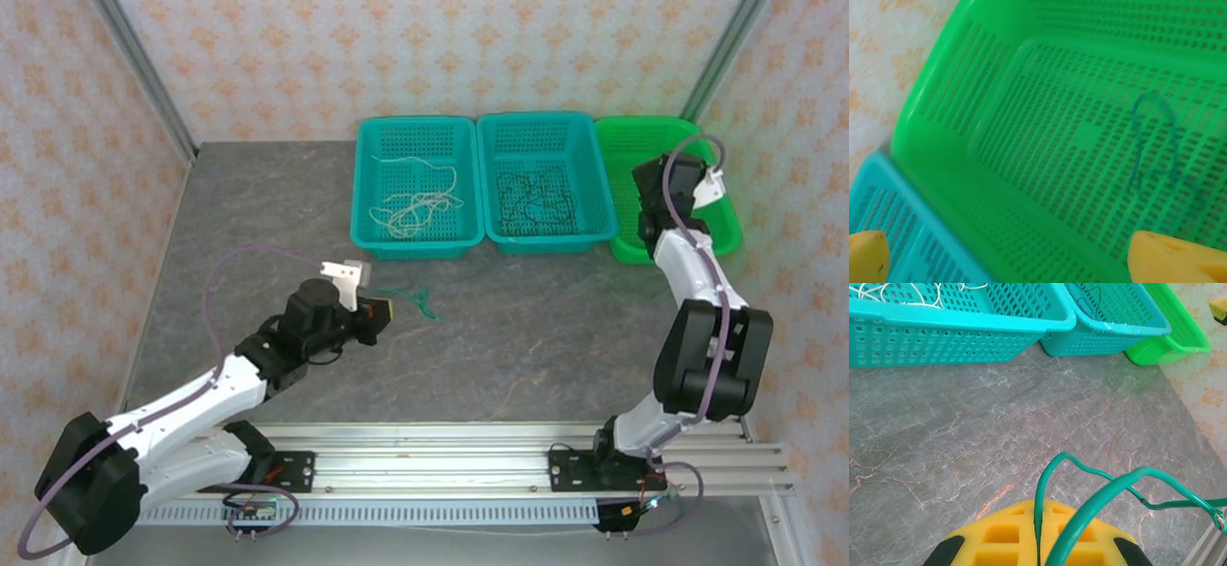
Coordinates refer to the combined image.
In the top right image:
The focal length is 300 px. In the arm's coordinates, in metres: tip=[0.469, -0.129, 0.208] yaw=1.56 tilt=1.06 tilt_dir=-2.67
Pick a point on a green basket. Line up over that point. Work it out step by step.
Green basket: pixel (989, 182)
Where the gripper would land: (1166, 257)
Error right in the image ≈ -0.174 m
Error up in the image ≈ 0.088 m
Image right, in the arm's axes = (cos(yaw), sin(yaw)) = (cos(1.56), sin(1.56)) = (0.011, 1.000)
Image up, in the arm's axes = (-sin(yaw), cos(yaw)) = (-1.000, 0.011)
Move = error right · image right + error up · image up = -0.174 · (0.011, 1.000) + 0.088 · (-1.000, 0.011) = (-0.090, -0.173) m
Target = tip + move = (0.469, -0.129) + (-0.090, -0.173) = (0.379, -0.302) m
Length of the move = √((-0.090)² + (-0.173)²) = 0.195 m
Lined up before moving (within 0.02 m)? 0.195 ≥ 0.02, so no
